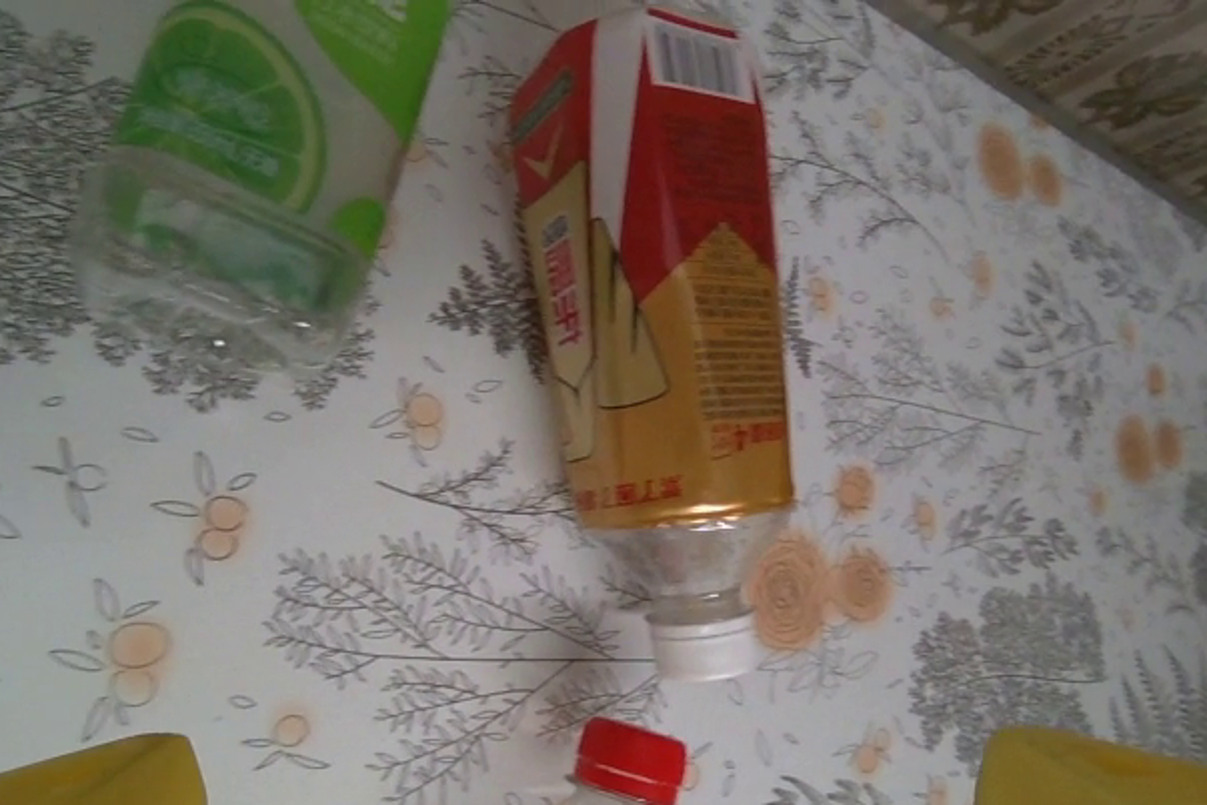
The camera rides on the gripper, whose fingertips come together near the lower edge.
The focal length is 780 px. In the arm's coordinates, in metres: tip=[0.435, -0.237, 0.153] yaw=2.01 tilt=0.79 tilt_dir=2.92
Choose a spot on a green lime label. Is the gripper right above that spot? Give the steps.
Green lime label: pixel (221, 99)
Spot straight below the gripper: (322, 677)
Error right in the image ≈ -0.038 m
Error up in the image ≈ 0.119 m
Image right, in the arm's axes = (cos(yaw), sin(yaw)) = (cos(2.01), sin(2.01)) = (-0.425, 0.905)
Image up, in the arm's axes = (-sin(yaw), cos(yaw)) = (-0.905, -0.425)
Move = error right · image right + error up · image up = -0.038 · (-0.425, 0.905) + 0.119 · (-0.905, -0.425) = (-0.092, -0.085) m
New position = tip + move = (0.435, -0.237) + (-0.092, -0.085) = (0.343, -0.322) m
Distance to move = √((-0.092)² + (-0.085)²) = 0.125 m
Lined up (within 0.02 m)? 0.125 ≥ 0.02, so no
